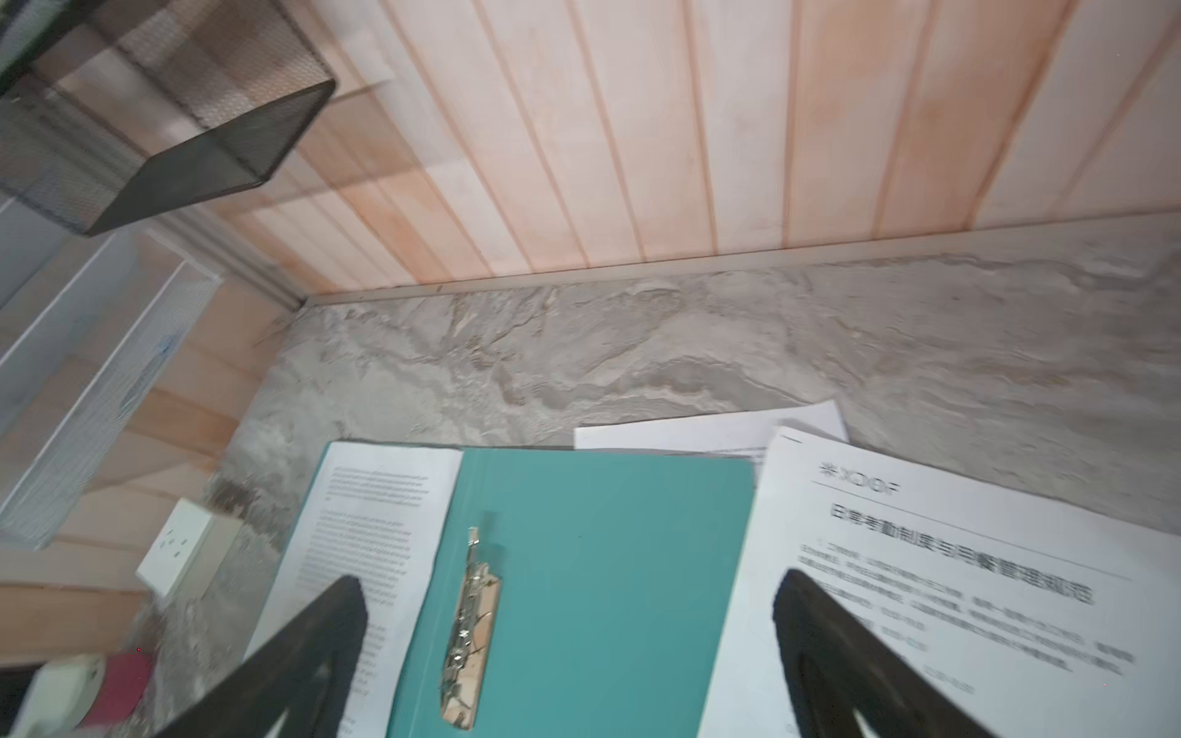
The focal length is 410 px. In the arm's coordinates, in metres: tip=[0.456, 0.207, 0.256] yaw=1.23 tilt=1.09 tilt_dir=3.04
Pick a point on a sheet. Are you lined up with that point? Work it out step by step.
Sheet: at (1023, 595)
Where the gripper would land if lowered straight down: (700, 627)
Gap right in the image ~ 0.177 m
Gap up in the image ~ 0.013 m
Image right, in the arm's axes = (cos(yaw), sin(yaw)) = (cos(1.23), sin(1.23)) = (0.334, 0.942)
Image up, in the arm's axes = (-sin(yaw), cos(yaw)) = (-0.942, 0.334)
Move = gap right * image right + gap up * image up = 0.177 * (0.334, 0.942) + 0.013 * (-0.942, 0.334) = (0.047, 0.171) m
Target = tip + move = (0.456, 0.207) + (0.047, 0.171) = (0.503, 0.378) m
Length of the move = sqrt(0.047**2 + 0.171**2) = 0.177 m
Lined up (within 0.02 m)? 0.177 >= 0.02, so no
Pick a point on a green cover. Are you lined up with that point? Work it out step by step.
Green cover: at (609, 534)
Where the gripper would land if lowered straight down: (700, 627)
Gap right in the image ~ -0.060 m
Gap up in the image ~ 0.061 m
Image right, in the arm's axes = (cos(yaw), sin(yaw)) = (cos(1.23), sin(1.23)) = (0.334, 0.942)
Image up, in the arm's axes = (-sin(yaw), cos(yaw)) = (-0.942, 0.334)
Move = gap right * image right + gap up * image up = -0.060 * (0.334, 0.942) + 0.061 * (-0.942, 0.334) = (-0.078, -0.036) m
Target = tip + move = (0.456, 0.207) + (-0.078, -0.036) = (0.378, 0.171) m
Length of the move = sqrt((-0.078)**2 + (-0.036)**2) = 0.086 m
Lined up (within 0.02 m)? 0.086 >= 0.02, so no
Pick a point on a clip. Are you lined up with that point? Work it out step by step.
Clip: at (465, 662)
Where the gripper would land if lowered straight down: (700, 627)
Gap right in the image ~ -0.182 m
Gap up in the image ~ -0.019 m
Image right, in the arm's axes = (cos(yaw), sin(yaw)) = (cos(1.23), sin(1.23)) = (0.334, 0.942)
Image up, in the arm's axes = (-sin(yaw), cos(yaw)) = (-0.942, 0.334)
Move = gap right * image right + gap up * image up = -0.182 * (0.334, 0.942) + (-0.019) * (-0.942, 0.334) = (-0.043, -0.178) m
Target = tip + move = (0.456, 0.207) + (-0.043, -0.178) = (0.413, 0.029) m
Length of the move = sqrt((-0.043)**2 + (-0.178)**2) = 0.183 m
Lined up (within 0.02 m)? 0.183 >= 0.02, so no
